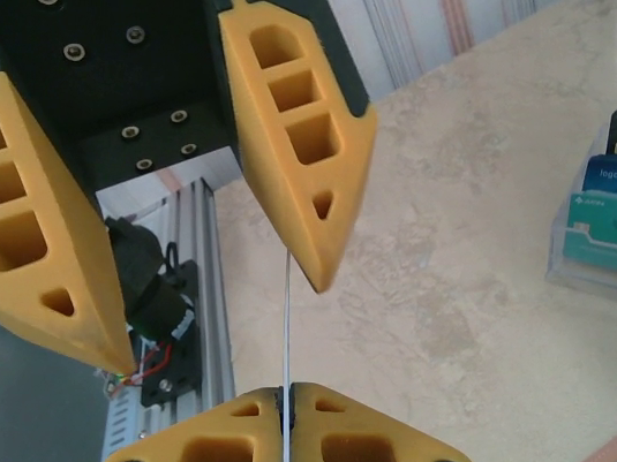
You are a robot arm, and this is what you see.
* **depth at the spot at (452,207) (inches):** 18.6
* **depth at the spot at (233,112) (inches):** 4.9
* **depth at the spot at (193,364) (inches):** 18.1
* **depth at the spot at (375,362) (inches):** 15.2
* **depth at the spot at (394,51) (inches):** 28.4
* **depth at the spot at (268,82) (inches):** 3.9
